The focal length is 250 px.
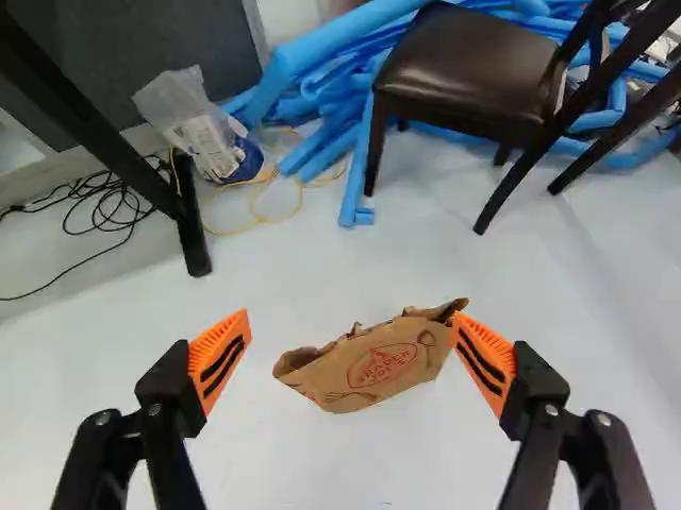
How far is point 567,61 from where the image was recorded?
0.613 meters

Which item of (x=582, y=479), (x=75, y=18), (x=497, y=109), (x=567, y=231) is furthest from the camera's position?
(x=567, y=231)

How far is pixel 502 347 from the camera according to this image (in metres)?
0.138

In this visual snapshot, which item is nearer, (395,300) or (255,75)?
(395,300)

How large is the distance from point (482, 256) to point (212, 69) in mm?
1162

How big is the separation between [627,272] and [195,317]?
1.479 metres

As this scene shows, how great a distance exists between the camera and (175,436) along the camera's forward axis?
9.5cm

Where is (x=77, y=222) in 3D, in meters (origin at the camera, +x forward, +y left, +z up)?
(0.948, 1.044, 0.160)

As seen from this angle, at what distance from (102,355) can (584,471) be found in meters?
1.107

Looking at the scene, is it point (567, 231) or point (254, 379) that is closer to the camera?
point (254, 379)

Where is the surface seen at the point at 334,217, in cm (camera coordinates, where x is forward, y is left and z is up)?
(95.3, 5.8, 17.7)

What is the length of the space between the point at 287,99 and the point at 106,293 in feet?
3.170

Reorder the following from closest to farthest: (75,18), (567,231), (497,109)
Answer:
(497,109), (75,18), (567,231)

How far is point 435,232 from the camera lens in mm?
927

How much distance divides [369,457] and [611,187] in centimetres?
135.1

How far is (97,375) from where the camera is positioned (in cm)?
74.7

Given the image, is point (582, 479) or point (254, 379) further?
point (254, 379)

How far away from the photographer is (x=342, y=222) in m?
0.905

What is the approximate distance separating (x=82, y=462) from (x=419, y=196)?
103.2cm

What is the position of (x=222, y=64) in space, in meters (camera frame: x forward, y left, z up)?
(0.889, 0.450, 0.711)

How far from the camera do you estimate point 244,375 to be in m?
0.750

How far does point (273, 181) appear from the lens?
1017 mm

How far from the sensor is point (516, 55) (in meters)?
0.611
